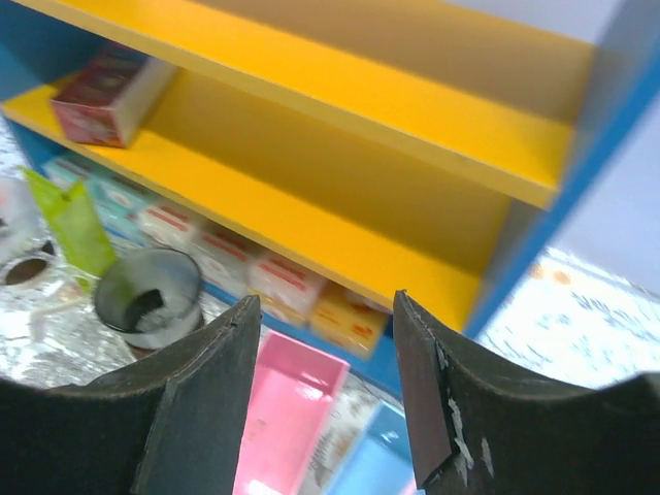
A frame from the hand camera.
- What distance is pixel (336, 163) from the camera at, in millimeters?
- ~389 millimeters
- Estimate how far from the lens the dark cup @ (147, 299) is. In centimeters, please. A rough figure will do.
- ~36 centimeters
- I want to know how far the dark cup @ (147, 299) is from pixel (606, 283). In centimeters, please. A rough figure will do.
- ~55 centimeters
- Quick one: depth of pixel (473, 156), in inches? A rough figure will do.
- ~8 inches
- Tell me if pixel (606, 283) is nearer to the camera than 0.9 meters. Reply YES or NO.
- YES
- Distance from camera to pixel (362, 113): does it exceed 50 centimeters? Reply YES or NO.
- NO
